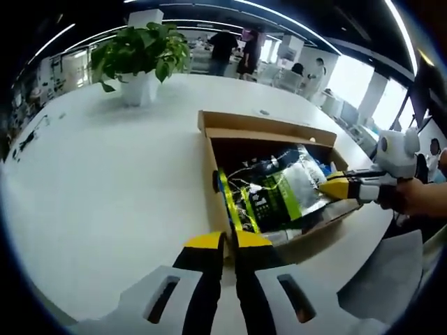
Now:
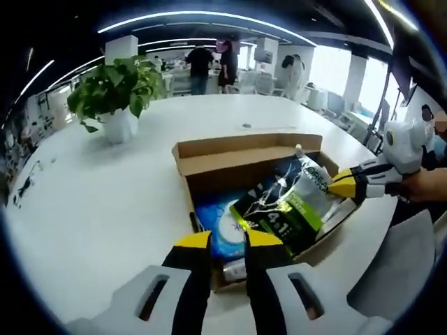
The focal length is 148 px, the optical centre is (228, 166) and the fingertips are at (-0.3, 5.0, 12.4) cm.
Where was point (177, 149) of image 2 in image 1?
[201, 116]
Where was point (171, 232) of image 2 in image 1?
[184, 198]
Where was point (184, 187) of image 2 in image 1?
[207, 149]
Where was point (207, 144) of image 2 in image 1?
[231, 118]
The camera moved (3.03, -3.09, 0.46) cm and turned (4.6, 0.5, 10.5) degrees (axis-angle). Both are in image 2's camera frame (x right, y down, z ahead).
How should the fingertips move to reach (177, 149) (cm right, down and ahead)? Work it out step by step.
Match in image 1: (201, 116)
Lens distortion: too large to triangulate
Estimated depth ≈ 30.5 cm
Right of the camera ≈ -11.2 cm
Down from the camera ≈ -3.6 cm
Offset = (right, down, depth) - fingertips = (-11.2, -3.6, 30.5) - (-0.3, 5.0, 12.4) = (-10.9, -8.6, 18.1) cm
If I closed now, would that point be between the fingertips? no
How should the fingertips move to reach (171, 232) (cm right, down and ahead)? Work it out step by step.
Match in image 1: (184, 198)
Lens distortion: too large to triangulate
Estimated depth ≈ 21.8 cm
Right of the camera ≈ -9.7 cm
Down from the camera ≈ 11.2 cm
Offset = (right, down, depth) - fingertips = (-9.7, 11.2, 21.8) - (-0.3, 5.0, 12.4) = (-9.4, 6.2, 9.4) cm
If I closed now, would that point be between the fingertips? no
